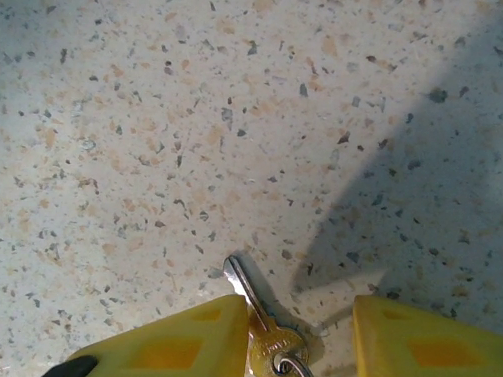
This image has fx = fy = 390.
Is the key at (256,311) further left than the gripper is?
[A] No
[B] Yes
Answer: B
